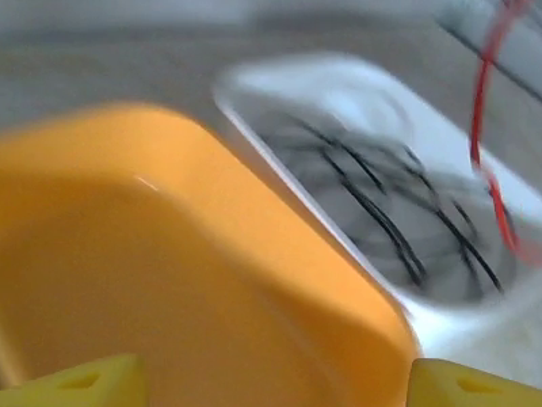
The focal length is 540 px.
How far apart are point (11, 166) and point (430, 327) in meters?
0.245

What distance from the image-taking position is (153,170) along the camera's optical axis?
36.3 cm

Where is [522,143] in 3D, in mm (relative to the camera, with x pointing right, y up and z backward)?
(255, 61, -537)

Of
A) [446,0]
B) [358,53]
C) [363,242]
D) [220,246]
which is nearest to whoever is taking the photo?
[220,246]

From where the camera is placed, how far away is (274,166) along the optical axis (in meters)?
0.324

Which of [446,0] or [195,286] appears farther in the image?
[446,0]

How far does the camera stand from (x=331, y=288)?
290 mm

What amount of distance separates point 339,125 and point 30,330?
0.984 ft

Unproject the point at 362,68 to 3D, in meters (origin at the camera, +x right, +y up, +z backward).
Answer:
(0.076, 0.113, -0.442)

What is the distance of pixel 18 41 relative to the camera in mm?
488

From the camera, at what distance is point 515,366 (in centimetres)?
33.4

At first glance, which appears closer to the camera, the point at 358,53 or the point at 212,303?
the point at 212,303

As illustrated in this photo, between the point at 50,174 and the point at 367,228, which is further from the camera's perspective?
the point at 367,228

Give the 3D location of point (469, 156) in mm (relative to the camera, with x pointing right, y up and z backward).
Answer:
(147, 35, -394)

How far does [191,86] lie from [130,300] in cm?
24.3

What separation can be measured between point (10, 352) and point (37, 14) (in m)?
0.389

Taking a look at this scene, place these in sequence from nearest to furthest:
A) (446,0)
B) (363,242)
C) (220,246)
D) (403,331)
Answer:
(403,331)
(220,246)
(363,242)
(446,0)

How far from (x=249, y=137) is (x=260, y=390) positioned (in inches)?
5.95

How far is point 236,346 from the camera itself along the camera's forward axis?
0.301 metres

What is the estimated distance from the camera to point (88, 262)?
0.320m

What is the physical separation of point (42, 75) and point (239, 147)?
0.212 metres

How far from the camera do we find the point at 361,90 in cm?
45.3

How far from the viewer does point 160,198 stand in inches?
14.44
